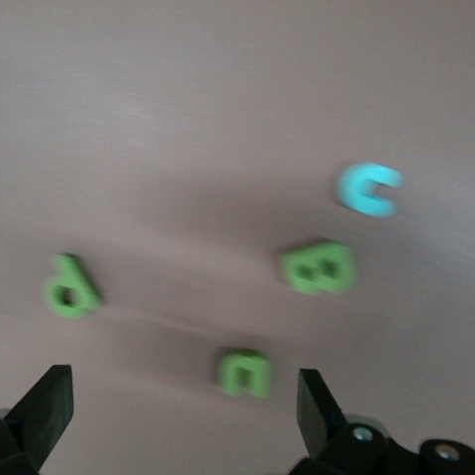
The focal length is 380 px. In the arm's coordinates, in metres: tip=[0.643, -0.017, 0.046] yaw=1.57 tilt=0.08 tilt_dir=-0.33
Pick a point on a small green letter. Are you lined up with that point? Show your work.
Small green letter: at (71, 296)
Going straight down, the gripper lands at: (193, 337)
Offset right in the image ≈ -0.068 m
Offset up in the image ≈ 0.025 m
Image right, in the arm's axes = (cos(yaw), sin(yaw)) = (cos(1.57), sin(1.57)) = (0.001, 1.000)
Image up, in the arm's axes = (-sin(yaw), cos(yaw)) = (-1.000, 0.001)
Move = offset right × image right + offset up × image up = -0.068 × (0.001, 1.000) + 0.025 × (-1.000, 0.001) = (-0.025, -0.068) m
Target = tip + move = (0.643, -0.017) + (-0.025, -0.068) = (0.618, -0.085) m
Distance to move = √((-0.025)² + (-0.068)²) = 0.072 m
Lined up (within 0.02 m)? 0.072 ≥ 0.02, so no
